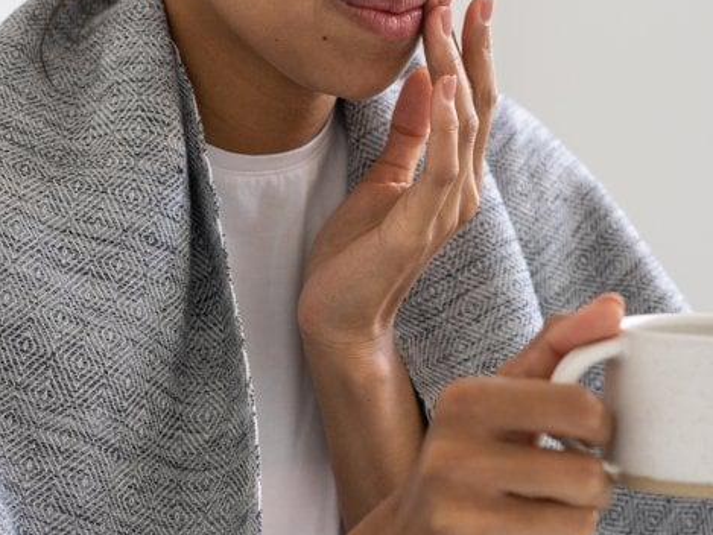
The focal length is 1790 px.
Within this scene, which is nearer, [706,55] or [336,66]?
[336,66]

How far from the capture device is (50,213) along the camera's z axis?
1.15 meters

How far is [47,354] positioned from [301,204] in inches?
11.7

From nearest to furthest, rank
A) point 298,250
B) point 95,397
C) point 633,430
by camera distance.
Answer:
point 633,430 → point 95,397 → point 298,250

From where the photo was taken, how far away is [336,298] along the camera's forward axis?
50.0 inches

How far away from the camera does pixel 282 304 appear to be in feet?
4.49

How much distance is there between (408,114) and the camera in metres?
1.28

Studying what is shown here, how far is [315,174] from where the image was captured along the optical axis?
1.38m

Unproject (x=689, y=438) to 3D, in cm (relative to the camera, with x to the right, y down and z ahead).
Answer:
(15, 8, 81)

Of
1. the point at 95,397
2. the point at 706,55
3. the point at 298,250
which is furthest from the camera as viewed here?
the point at 706,55

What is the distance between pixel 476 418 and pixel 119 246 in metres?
0.34

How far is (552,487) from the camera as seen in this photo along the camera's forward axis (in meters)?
0.88

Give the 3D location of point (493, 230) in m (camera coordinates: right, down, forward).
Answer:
(0.10, -0.03, 1.32)

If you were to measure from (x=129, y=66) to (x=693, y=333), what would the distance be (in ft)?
1.62

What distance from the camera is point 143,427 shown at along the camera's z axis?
1171 mm

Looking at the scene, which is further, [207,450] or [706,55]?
[706,55]

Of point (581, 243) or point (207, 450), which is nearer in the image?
point (207, 450)

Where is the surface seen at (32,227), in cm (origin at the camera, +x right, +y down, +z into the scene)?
(-20, -3, 115)

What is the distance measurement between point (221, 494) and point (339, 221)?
22cm

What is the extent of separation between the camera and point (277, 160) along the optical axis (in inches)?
53.3

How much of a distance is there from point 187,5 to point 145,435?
1.01ft

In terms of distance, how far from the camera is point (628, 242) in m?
1.42

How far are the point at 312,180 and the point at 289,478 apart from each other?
0.75 ft
